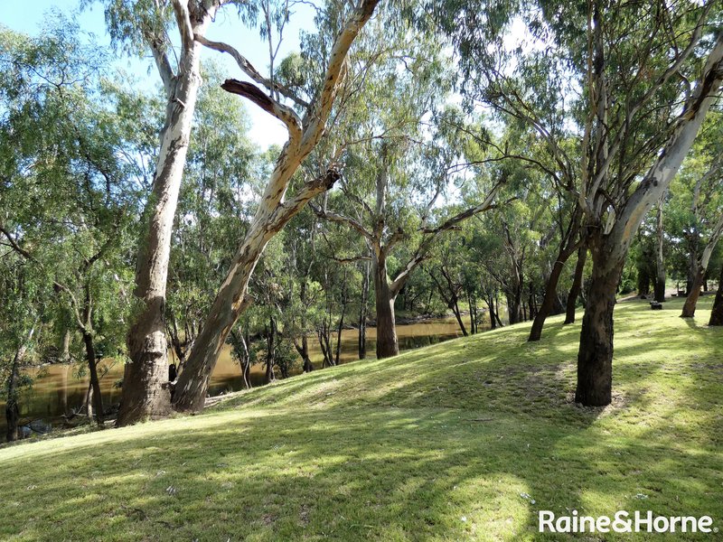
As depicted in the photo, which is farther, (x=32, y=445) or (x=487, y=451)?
(x=32, y=445)

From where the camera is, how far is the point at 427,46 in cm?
1162

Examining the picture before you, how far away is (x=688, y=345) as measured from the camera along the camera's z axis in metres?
8.40

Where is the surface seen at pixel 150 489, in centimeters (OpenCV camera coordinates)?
(-167, 172, 316)

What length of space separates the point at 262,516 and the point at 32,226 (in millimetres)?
6339

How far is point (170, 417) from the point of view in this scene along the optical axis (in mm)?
7988

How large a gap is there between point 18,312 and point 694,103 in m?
11.4

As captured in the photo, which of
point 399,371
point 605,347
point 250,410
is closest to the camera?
point 605,347

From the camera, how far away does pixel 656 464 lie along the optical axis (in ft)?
13.0

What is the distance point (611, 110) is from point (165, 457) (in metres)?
10.5

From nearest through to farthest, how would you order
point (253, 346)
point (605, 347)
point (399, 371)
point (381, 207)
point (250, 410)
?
point (605, 347) < point (250, 410) < point (399, 371) < point (381, 207) < point (253, 346)

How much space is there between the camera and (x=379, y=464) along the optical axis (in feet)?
12.1

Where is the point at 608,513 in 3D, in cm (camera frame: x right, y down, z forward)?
(180, 177, 291)

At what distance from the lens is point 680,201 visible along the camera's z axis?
22.6 metres

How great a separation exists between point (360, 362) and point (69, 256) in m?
10.2

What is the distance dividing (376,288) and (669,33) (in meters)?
10.8

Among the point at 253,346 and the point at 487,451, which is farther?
the point at 253,346

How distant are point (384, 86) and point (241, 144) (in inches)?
323

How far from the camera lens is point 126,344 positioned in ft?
25.8

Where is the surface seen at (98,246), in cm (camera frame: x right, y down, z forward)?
(-461, -43, 699)

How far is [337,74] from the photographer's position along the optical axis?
7.03 metres

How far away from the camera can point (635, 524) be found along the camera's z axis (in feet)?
9.10

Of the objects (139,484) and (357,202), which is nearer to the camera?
(139,484)
